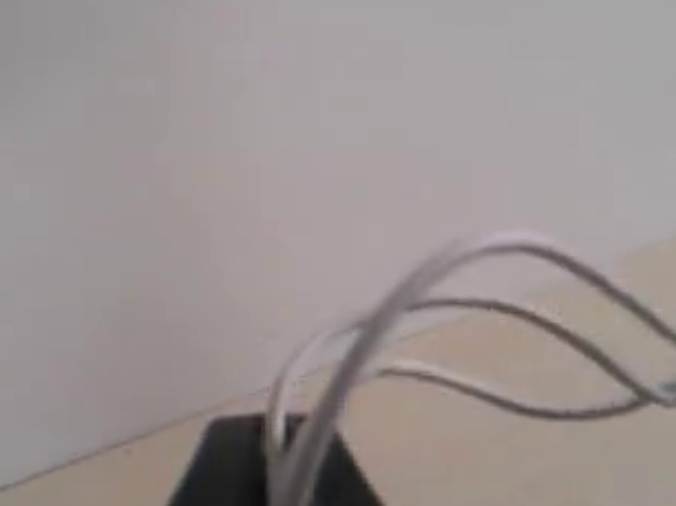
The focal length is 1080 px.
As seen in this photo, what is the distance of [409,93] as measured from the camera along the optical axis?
1.952 ft

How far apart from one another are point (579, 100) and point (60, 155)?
327mm

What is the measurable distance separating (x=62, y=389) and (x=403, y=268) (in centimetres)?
21.8

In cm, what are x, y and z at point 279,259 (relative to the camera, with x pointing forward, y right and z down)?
(61.3, -3.3, 0.4)

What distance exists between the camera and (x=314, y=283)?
63.9 centimetres

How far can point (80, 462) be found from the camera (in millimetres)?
622

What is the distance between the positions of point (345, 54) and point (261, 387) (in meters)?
0.220

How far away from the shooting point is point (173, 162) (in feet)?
1.761

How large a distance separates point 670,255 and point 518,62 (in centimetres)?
24.5

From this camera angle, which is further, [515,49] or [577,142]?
[577,142]

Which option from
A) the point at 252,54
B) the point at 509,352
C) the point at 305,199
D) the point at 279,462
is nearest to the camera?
the point at 279,462

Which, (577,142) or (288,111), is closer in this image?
(288,111)

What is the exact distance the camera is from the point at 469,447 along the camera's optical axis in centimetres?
64.4

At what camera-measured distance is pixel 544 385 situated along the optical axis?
0.688 metres

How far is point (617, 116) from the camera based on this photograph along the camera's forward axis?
2.285ft

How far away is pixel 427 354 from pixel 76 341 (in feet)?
0.787

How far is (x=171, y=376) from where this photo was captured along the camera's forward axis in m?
0.620

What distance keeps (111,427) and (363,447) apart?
146 mm

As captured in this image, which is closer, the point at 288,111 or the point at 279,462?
the point at 279,462

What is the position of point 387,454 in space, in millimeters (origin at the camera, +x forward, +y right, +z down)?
(637, 28, 116)

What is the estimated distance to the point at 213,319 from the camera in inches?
24.09

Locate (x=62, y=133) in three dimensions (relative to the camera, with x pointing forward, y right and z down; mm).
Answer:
(495, -128, -55)

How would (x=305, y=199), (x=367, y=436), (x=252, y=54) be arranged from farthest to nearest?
1. (x=367, y=436)
2. (x=305, y=199)
3. (x=252, y=54)
